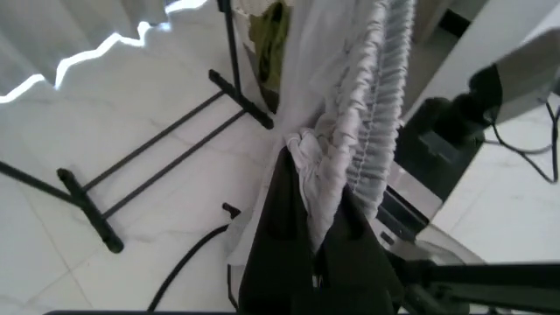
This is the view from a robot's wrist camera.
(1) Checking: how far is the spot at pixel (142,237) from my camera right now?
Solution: Around 0.966 meters.
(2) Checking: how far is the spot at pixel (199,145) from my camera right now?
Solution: Around 1.131 meters.
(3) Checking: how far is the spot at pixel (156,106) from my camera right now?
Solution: Around 1.211 meters.
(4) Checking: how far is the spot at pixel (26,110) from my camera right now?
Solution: Around 1.160 meters.
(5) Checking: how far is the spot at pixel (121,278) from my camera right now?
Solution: Around 0.908 meters.
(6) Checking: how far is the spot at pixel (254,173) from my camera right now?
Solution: Around 1.096 meters.
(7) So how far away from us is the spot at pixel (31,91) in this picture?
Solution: Around 1.200 meters.
